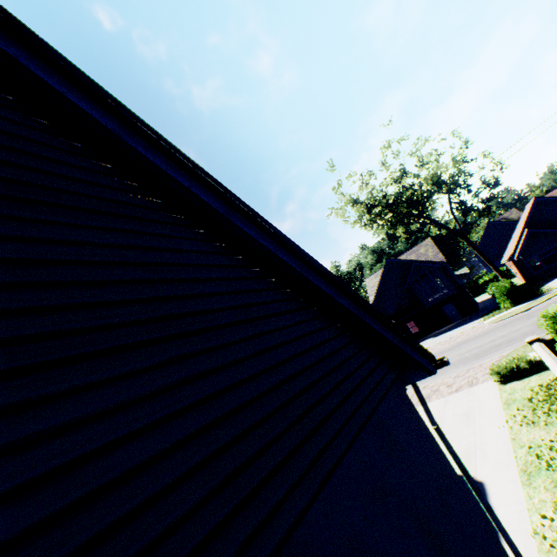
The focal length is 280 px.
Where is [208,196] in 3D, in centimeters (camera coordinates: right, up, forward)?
(-66, 77, 261)

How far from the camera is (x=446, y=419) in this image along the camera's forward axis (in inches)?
426

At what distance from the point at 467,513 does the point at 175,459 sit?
158 inches

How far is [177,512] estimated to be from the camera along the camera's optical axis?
55.6 inches

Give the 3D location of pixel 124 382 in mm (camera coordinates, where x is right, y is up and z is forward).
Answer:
(-875, -592, 1586)

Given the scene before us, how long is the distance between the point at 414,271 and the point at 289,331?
123 ft

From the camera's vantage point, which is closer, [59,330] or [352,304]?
[59,330]

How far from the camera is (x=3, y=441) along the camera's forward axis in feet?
3.74

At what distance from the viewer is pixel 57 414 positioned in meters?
1.31

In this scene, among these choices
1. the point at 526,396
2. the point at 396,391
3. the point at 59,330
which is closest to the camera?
the point at 59,330

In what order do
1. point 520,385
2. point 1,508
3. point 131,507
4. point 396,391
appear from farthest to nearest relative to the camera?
point 520,385 > point 396,391 > point 131,507 > point 1,508

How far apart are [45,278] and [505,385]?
14.4 meters

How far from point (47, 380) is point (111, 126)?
1.88 m

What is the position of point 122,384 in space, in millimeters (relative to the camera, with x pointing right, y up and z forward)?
(-881, -597, 1571)

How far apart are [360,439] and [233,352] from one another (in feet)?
5.46

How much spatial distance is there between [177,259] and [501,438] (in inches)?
401

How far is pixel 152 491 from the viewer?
1.39m

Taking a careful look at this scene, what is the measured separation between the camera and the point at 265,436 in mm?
2043

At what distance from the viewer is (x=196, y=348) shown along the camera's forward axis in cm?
205

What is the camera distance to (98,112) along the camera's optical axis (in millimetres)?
2158

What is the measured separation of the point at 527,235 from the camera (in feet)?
96.6

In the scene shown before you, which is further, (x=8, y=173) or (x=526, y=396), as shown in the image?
(x=526, y=396)
